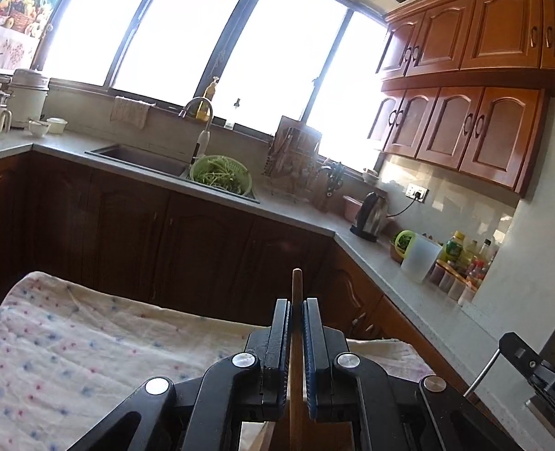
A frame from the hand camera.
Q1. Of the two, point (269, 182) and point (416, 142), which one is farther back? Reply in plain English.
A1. Comparing point (416, 142) and point (269, 182), the more distant object is point (269, 182).

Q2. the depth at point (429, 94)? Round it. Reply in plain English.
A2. Point (429, 94) lies at roughly 1.2 meters from the camera.

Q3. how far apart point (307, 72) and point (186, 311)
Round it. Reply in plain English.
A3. The vector from point (307, 72) to point (186, 311) has a length of 1.6 meters.

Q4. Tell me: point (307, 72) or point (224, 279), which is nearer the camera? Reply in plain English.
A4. Comparing point (307, 72) with point (224, 279), the nearer to the camera is point (224, 279).

